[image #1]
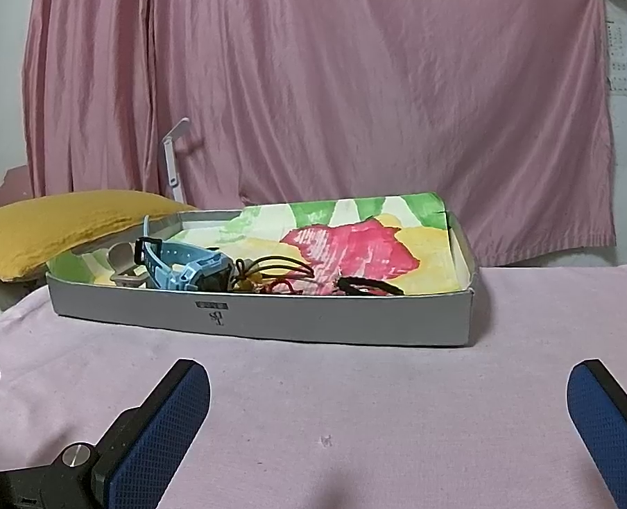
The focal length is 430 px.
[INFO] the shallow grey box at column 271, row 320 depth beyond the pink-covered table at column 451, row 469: 10.9 cm
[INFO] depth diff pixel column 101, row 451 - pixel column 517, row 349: -16.4 cm
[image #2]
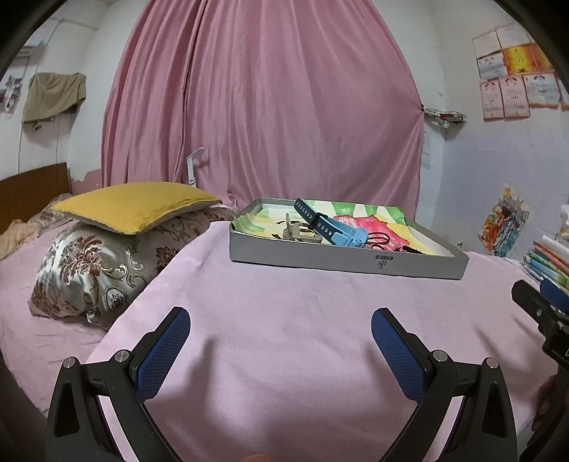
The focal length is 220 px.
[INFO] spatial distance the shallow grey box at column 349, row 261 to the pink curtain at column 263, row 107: 129.4 cm
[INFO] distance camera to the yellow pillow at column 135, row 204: 45.5 cm
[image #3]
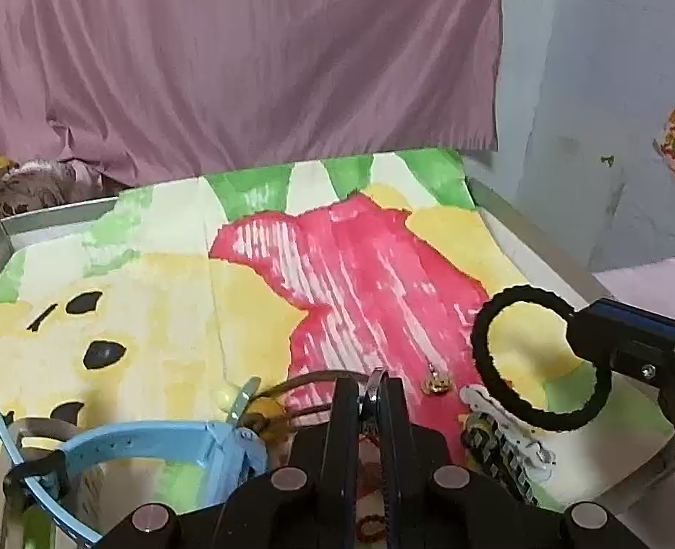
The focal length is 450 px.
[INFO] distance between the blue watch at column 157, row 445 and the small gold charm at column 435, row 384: 12.0 cm
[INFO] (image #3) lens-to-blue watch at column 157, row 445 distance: 12.2 cm
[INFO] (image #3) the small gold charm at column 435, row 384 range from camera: 19.0 cm
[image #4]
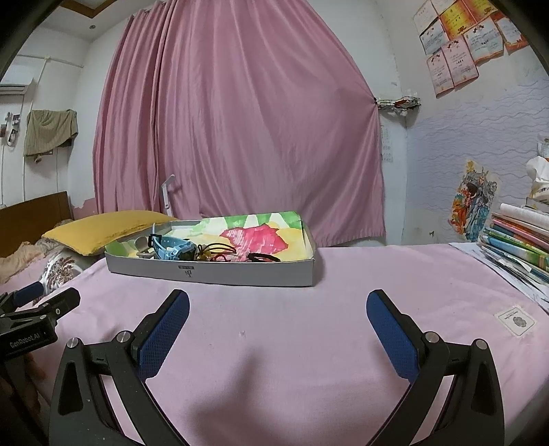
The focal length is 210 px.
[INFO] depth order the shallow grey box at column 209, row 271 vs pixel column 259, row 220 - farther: pixel column 259, row 220
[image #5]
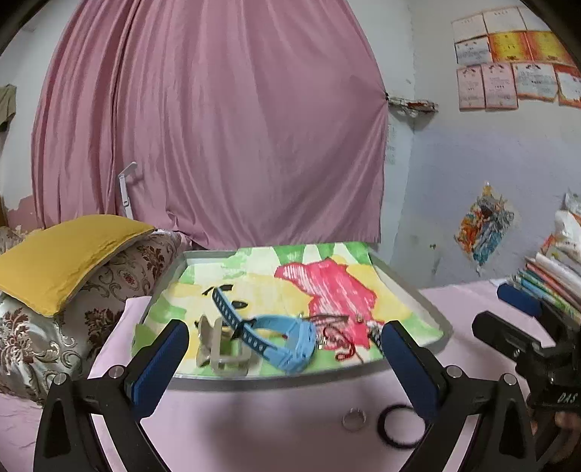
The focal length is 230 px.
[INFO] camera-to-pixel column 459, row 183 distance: 98.6 cm
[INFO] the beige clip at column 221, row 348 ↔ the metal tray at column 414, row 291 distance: 27.8 cm
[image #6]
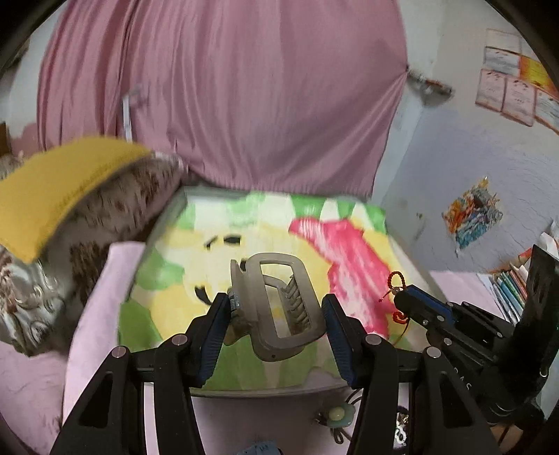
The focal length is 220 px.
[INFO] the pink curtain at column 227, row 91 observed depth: 88.3 cm
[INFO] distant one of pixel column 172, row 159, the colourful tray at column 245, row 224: pixel column 172, row 159
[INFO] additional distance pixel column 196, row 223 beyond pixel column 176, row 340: 19.3 cm
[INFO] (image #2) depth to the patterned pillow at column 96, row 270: 35.0 cm
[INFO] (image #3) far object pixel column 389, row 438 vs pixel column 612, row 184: pixel column 612, row 184
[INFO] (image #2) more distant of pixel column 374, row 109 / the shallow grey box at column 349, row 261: pixel column 374, row 109
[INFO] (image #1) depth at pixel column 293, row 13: 127.1 cm
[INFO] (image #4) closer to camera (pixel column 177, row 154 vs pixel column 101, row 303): pixel column 101, row 303
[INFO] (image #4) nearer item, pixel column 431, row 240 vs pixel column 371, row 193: pixel column 431, row 240
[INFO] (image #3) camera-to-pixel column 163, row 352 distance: 20.0 cm
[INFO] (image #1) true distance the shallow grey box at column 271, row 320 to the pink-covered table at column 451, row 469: 14.6 cm
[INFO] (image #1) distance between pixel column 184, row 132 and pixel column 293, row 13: 59.5 cm
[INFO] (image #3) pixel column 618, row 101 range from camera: 97.6 cm
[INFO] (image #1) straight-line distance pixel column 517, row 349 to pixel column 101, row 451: 23.5 cm
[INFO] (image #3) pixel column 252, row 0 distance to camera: 93.8 cm
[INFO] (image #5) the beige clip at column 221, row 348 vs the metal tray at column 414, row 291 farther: the metal tray
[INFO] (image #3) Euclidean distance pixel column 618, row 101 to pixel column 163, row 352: 126.0 cm
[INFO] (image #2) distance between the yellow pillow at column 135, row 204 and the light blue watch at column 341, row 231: 49.0 cm
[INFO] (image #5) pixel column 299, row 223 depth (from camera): 137.2 cm
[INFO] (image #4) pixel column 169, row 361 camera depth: 13.5 cm
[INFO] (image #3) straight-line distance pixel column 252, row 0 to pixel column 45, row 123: 66.0 cm
